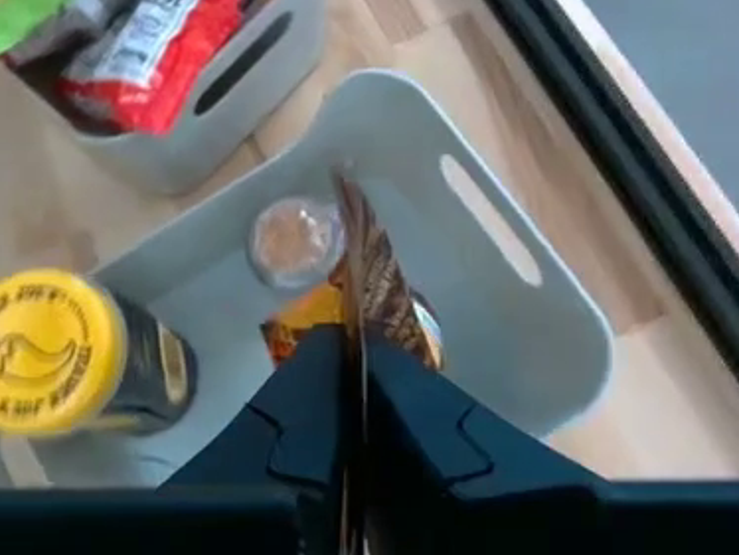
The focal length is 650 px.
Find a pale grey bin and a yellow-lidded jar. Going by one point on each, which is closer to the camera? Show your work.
Pale grey bin: at (534, 320), depth ≈ 23.3 cm
Yellow-lidded jar: at (44, 356), depth ≈ 18.5 cm
Compare the depths: 18.5 < 23.3
Closer: yellow-lidded jar
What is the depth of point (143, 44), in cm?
22.9
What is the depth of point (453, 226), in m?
0.268
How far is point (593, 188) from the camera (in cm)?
29.3
